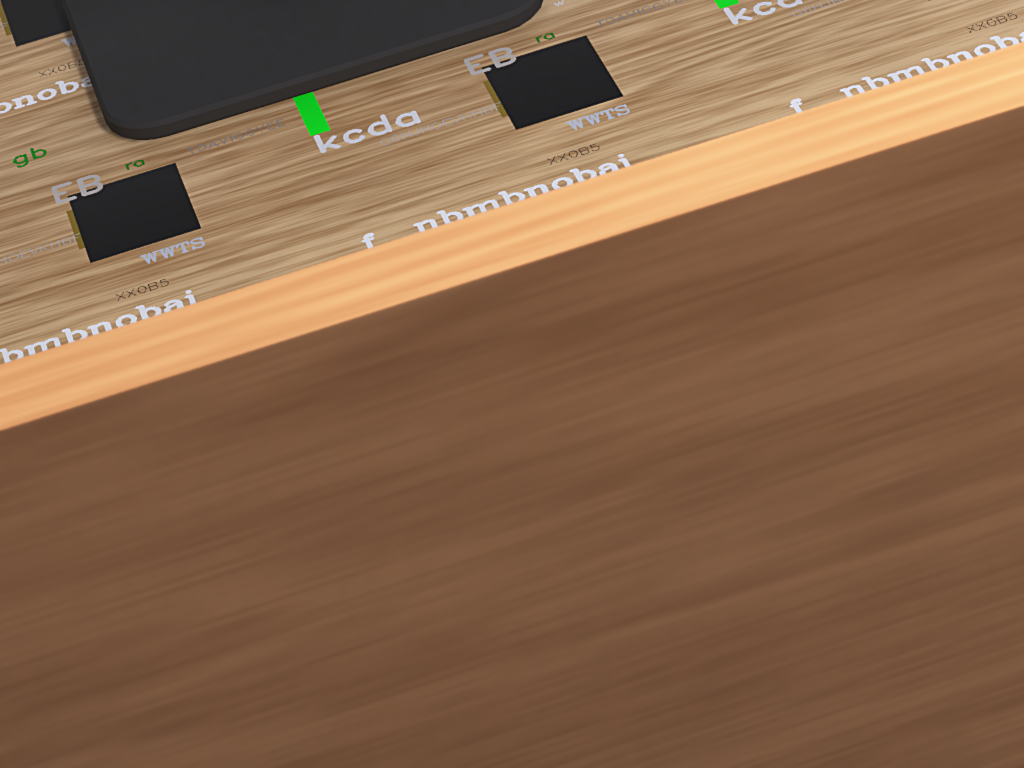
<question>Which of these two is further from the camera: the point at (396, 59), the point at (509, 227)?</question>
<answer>The point at (396, 59)</answer>
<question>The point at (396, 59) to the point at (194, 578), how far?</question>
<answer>3.3 feet</answer>
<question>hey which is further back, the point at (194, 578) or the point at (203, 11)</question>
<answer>The point at (203, 11)</answer>
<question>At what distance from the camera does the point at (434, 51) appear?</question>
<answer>5.4 feet</answer>
